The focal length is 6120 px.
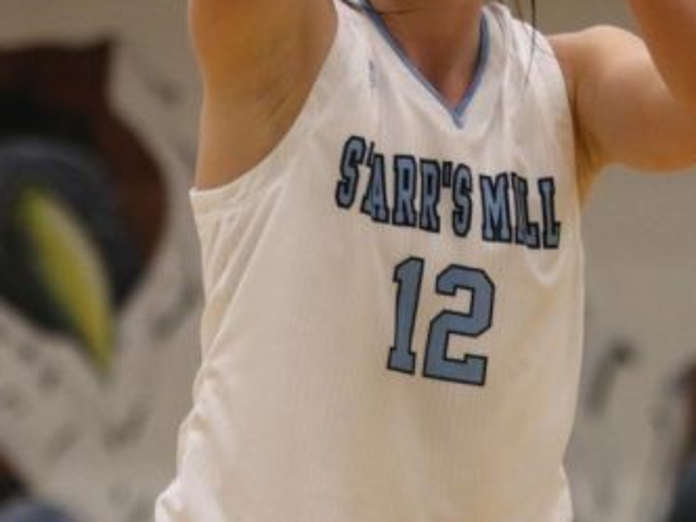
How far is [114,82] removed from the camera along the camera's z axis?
23535mm

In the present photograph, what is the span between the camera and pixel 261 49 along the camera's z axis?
6352 millimetres

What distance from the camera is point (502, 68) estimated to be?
22.4ft

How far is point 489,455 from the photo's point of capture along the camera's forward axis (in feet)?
21.3

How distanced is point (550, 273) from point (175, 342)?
55.4 ft

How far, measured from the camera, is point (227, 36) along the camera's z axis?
20.7ft

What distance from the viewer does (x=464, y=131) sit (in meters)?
6.60

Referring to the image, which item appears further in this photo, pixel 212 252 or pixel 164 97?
pixel 164 97

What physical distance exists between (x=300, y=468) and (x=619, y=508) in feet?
56.2

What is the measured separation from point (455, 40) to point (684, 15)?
354 millimetres

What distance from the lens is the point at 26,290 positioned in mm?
23277

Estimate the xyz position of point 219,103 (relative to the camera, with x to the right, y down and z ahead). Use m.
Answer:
(-0.14, -0.17, 6.45)

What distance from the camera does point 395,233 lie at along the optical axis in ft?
21.1

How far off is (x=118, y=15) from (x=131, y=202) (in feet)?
2.41

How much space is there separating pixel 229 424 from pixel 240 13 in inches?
18.7

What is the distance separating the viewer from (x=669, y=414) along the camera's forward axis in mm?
23634

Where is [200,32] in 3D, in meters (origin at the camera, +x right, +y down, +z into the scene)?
(-0.15, -0.24, 6.34)

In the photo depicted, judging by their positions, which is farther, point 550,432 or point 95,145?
point 95,145

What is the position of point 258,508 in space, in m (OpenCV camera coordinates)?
(-0.09, 0.26, 6.44)

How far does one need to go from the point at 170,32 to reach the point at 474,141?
17.0 meters
